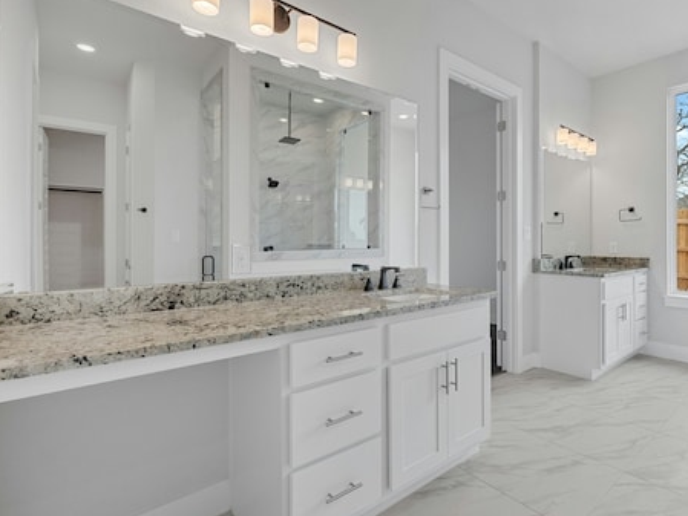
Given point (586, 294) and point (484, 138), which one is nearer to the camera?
point (586, 294)

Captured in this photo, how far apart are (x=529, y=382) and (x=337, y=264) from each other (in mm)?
2064

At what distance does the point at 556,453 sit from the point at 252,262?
73.2 inches

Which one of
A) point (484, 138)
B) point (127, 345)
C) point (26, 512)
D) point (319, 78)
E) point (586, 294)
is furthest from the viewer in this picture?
point (484, 138)

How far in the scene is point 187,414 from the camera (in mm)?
1740

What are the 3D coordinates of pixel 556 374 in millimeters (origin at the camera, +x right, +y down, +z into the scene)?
(1834, 990, 3379)

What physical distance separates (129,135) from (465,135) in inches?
173

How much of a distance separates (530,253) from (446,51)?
1.88 meters

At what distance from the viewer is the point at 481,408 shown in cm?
206

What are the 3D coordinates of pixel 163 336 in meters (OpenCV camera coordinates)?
(-0.51, 0.22, 1.27)

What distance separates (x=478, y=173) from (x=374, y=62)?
305 cm

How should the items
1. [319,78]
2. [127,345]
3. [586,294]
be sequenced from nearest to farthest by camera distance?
1. [127,345]
2. [319,78]
3. [586,294]

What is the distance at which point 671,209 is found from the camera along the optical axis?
3.65m

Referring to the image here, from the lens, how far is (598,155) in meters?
4.17

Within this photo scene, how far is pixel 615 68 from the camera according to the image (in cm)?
394

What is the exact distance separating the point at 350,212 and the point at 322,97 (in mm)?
621

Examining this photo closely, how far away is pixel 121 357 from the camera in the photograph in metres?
1.12

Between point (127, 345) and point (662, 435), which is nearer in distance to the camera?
point (127, 345)

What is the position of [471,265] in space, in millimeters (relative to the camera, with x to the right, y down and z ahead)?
(1655, 90, 5136)

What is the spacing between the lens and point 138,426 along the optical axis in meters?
1.65

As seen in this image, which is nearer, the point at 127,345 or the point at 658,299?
the point at 127,345

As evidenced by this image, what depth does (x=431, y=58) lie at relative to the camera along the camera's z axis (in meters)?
2.73

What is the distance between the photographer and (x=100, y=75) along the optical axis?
1.54m
